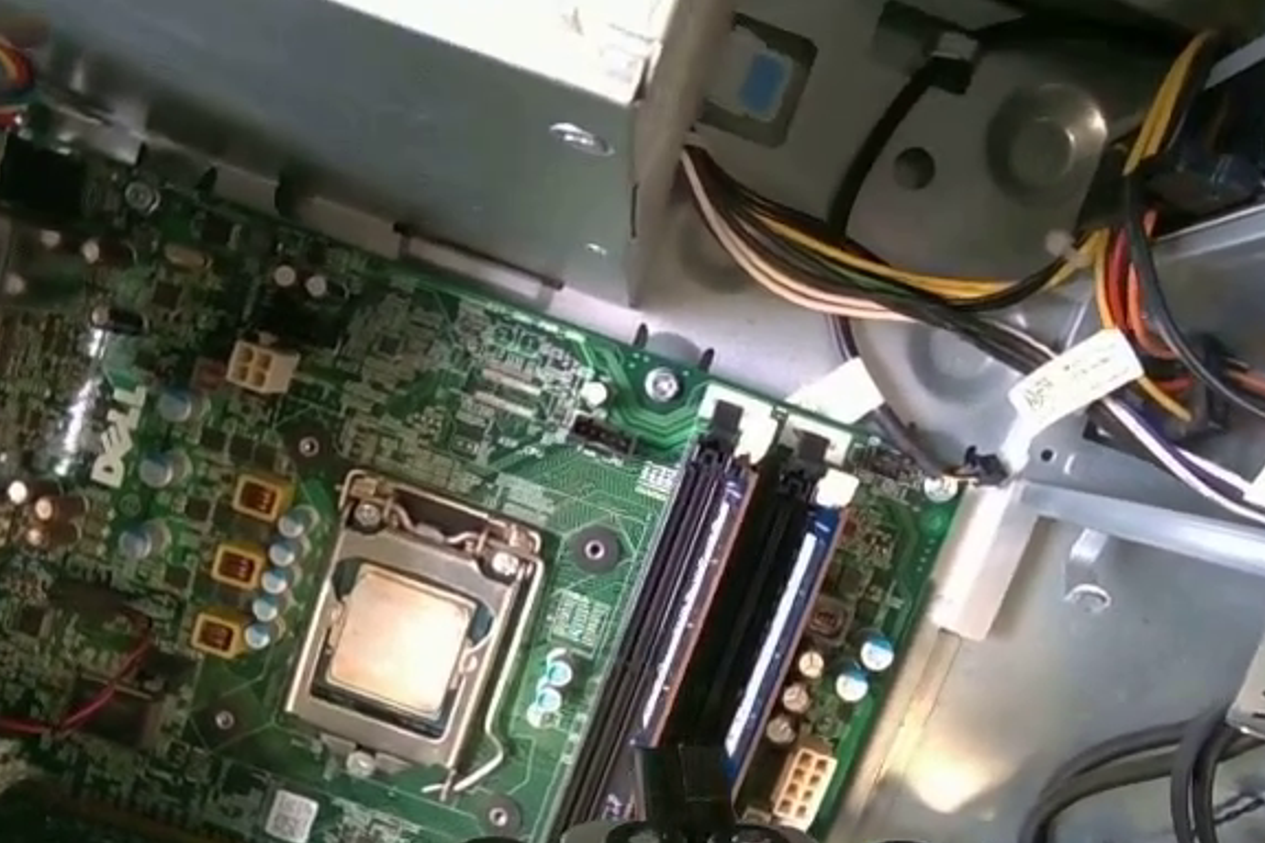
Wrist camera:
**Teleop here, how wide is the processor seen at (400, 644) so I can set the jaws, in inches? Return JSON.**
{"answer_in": 1.2}

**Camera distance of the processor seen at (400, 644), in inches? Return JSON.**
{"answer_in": 8.5}

